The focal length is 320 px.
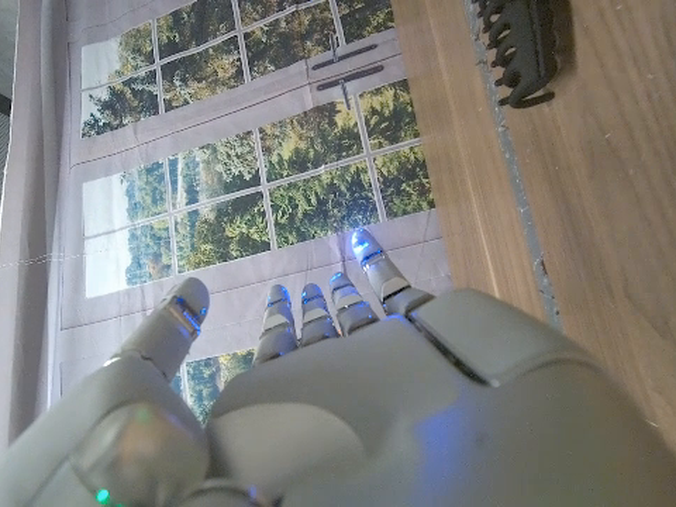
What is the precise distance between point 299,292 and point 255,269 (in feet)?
0.287

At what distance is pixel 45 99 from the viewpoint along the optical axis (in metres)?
0.645

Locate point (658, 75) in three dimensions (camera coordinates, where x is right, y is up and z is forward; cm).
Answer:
(13.1, 6.7, 14.7)

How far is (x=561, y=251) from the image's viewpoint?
0.231m

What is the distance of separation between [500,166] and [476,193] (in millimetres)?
64

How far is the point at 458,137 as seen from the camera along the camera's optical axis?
0.383m

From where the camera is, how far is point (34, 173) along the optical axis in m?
0.600

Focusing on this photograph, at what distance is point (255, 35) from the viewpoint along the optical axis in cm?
63.3

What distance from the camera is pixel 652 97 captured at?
0.151 m

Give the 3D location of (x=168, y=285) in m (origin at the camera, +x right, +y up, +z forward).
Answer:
(-0.314, -0.054, 0.548)

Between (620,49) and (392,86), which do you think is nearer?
(620,49)

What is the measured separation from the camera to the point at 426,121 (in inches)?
19.87

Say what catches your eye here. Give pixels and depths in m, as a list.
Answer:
- hair clip [521,49]: 0.190 m

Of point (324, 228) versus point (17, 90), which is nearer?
point (324, 228)

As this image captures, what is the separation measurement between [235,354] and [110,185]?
16.45 inches

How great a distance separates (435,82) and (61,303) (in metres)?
0.733

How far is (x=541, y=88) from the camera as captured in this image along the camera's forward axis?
8.00 inches

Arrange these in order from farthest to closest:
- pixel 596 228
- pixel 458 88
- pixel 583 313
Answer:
pixel 458 88, pixel 583 313, pixel 596 228
